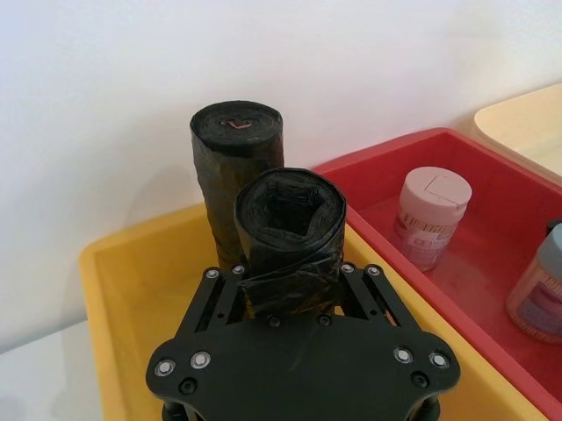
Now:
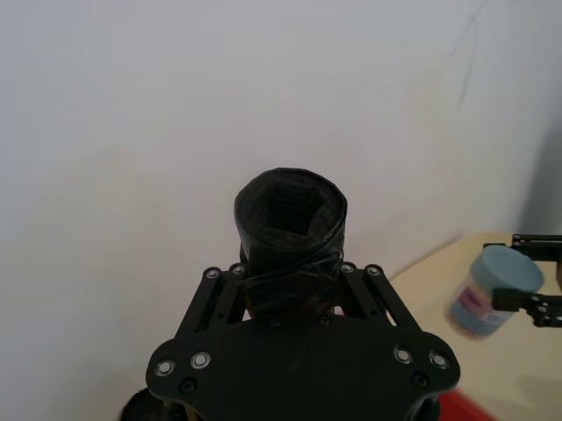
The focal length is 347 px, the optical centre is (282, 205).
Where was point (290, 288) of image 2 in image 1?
moved
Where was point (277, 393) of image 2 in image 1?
on the gripper
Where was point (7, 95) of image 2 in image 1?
out of view
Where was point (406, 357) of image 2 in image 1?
on the gripper
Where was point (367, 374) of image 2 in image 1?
on the gripper
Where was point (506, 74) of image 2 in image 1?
out of view
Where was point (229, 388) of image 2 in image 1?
on the gripper
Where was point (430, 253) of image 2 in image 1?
[548, 85]
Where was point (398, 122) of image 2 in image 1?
out of view
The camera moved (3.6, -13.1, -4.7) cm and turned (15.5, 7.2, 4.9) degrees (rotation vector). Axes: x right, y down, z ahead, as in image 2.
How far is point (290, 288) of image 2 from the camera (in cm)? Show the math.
In image 1: it moved, so can't triangulate
Depth ~ 12.5 cm
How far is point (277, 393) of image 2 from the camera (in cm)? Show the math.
In image 1: it moves with the camera, so can't triangulate
Depth ~ 9.4 cm
